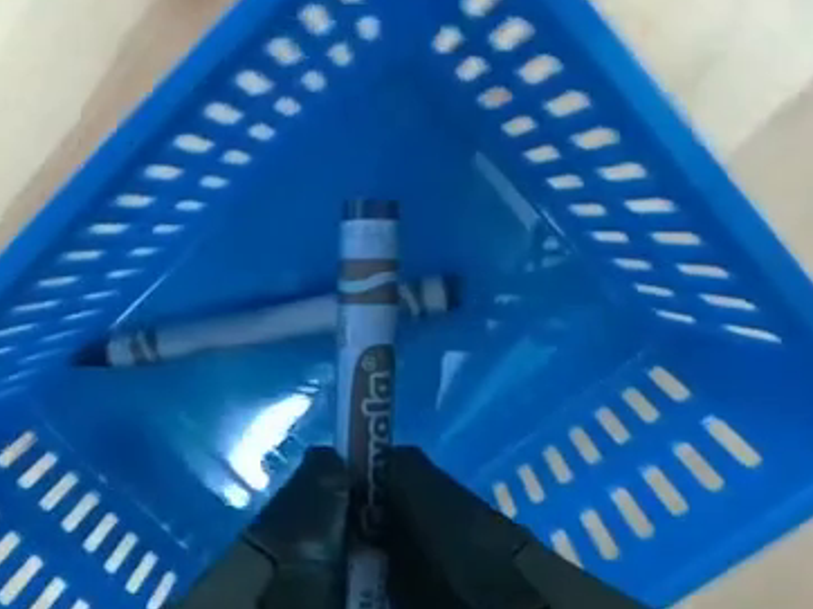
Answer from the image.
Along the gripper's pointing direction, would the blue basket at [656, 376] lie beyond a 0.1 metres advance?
nope

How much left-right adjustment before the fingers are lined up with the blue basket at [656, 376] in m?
right: 0.067

